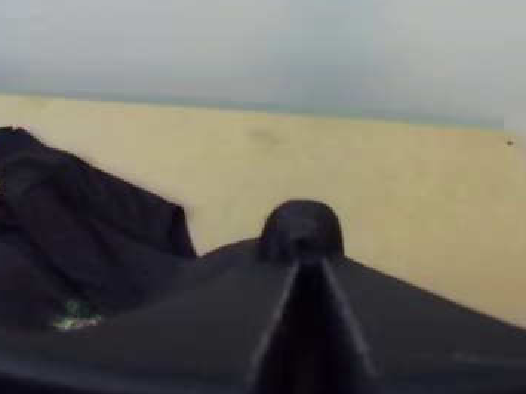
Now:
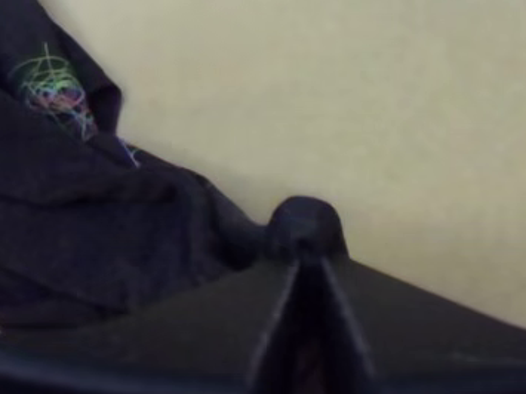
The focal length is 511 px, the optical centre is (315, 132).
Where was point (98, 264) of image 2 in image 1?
hidden
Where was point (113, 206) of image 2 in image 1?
hidden
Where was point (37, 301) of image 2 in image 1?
out of view
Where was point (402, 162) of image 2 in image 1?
hidden
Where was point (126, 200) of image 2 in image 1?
hidden
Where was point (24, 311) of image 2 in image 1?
out of view
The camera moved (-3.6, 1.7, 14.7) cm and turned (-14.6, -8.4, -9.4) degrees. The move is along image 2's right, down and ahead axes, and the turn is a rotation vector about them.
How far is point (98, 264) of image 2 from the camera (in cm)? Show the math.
In image 1: hidden, so can't triangulate
Estimated depth ≈ 23.9 cm
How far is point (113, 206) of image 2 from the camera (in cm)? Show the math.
In image 1: hidden, so can't triangulate
Estimated depth ≈ 25.3 cm
